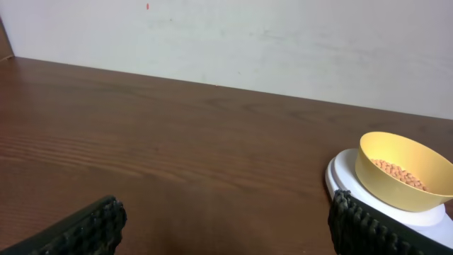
**how far should the hand go to the side and up or down to be in front of the white scale at pixel (429,222)**
24.6 centimeters to the right; 15.4 centimeters down

**Is the bowl at pixel (386,146) within a radius of 19 centimeters around the gripper fingertips?**
no

**From this vantage point, how far off is the white scale at pixel (429,222)?**
27.8 centimeters

